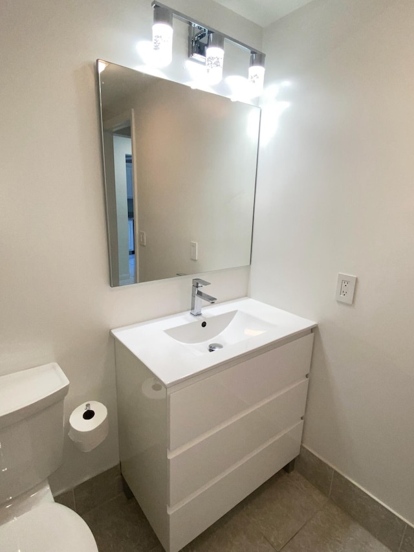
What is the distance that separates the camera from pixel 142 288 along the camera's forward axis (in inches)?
54.9

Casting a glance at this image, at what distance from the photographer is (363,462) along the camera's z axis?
1361 millimetres

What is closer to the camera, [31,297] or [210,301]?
[31,297]

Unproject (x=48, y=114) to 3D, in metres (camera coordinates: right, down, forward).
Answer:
(-0.56, -0.56, 1.03)

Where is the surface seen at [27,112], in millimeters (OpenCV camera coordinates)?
(-606, -550, 993)

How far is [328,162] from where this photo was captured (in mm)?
1302

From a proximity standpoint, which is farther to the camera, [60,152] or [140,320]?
[140,320]

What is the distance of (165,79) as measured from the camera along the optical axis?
1257mm

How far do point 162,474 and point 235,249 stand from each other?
1.12 meters

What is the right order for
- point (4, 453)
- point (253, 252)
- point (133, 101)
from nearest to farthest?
1. point (4, 453)
2. point (133, 101)
3. point (253, 252)

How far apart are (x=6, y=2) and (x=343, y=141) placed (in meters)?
1.27

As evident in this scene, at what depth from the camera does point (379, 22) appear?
1082 millimetres

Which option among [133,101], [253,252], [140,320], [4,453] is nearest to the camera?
[4,453]

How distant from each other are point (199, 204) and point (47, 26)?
870 mm

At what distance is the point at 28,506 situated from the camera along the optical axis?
3.31 ft

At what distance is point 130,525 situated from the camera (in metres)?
1.36

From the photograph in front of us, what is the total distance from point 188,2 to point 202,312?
139 cm

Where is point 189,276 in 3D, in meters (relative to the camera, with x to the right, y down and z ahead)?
(-0.09, 0.00, 1.55)

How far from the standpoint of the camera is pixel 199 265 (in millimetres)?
1577

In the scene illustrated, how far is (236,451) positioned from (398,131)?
1.42 m

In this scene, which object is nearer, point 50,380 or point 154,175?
point 50,380

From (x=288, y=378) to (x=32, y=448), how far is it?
1067mm

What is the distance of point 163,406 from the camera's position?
3.30ft
